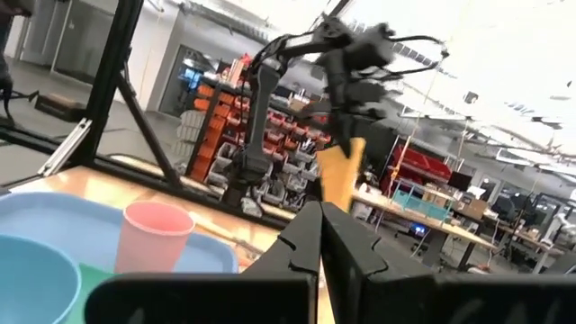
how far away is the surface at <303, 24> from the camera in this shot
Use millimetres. approximately 4047 millimetres
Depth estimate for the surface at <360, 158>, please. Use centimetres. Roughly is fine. approximately 55 centimetres
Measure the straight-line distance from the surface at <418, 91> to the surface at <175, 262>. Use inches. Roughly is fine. approximately 191 inches
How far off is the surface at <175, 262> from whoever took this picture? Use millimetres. approximately 330 millimetres
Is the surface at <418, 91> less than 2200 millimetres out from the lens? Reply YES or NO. NO
